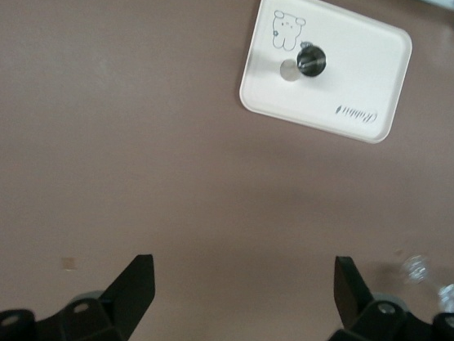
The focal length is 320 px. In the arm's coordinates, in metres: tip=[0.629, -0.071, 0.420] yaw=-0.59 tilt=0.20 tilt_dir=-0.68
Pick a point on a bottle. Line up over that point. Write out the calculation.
Bottle: at (310, 60)
Going straight down, the gripper lands at: (212, 167)
Offset right in the image ≈ 0.145 m
Offset up in the image ≈ 0.169 m
Image right, in the arm's axes = (cos(yaw), sin(yaw)) = (cos(-0.59), sin(-0.59)) = (0.831, -0.556)
Image up, in the arm's axes = (-sin(yaw), cos(yaw)) = (0.556, 0.831)
Move = offset right × image right + offset up × image up = 0.145 × (0.831, -0.556) + 0.169 × (0.556, 0.831) = (0.214, 0.060) m
Target = tip + move = (0.629, -0.071) + (0.214, 0.060) = (0.843, -0.011) m
Length of the move = √(0.214² + 0.060²) = 0.222 m
Lined up before the move (within 0.02 m)? 0.222 ≥ 0.02, so no
